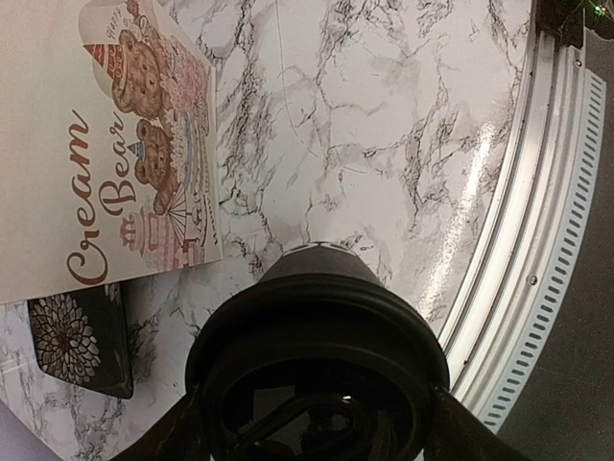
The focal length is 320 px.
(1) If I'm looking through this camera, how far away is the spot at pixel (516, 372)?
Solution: 11.1 in
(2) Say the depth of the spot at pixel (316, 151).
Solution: 11.9 in
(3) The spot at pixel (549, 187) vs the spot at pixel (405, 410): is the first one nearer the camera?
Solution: no
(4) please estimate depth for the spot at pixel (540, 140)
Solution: 10.9 in
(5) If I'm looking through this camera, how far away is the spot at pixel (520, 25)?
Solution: 10.7 in
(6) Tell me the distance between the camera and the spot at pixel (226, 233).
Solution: 12.3 in
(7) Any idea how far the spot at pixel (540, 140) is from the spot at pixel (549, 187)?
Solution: 2.0 in
